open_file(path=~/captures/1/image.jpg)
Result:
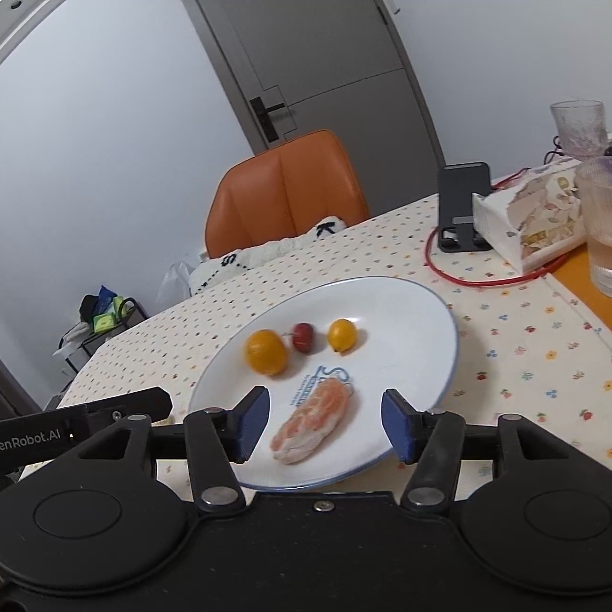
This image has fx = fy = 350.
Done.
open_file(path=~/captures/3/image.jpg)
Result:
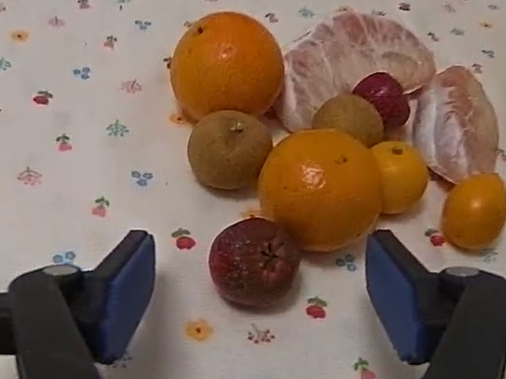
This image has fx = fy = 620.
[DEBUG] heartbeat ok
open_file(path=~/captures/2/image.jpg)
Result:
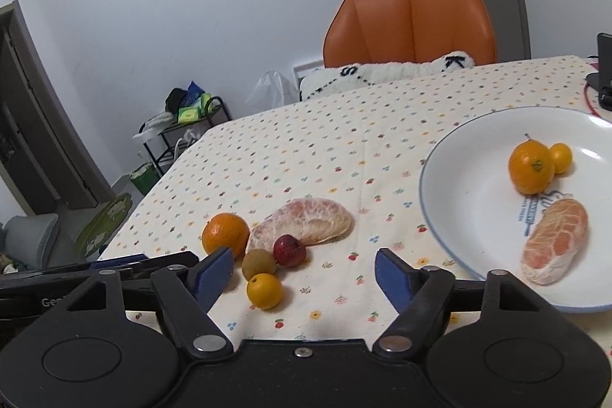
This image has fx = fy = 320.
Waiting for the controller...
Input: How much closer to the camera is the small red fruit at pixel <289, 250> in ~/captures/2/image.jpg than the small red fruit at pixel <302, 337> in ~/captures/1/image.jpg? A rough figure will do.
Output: 0.07 m
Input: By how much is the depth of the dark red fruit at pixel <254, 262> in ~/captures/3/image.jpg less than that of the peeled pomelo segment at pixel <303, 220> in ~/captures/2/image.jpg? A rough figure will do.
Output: 0.09 m
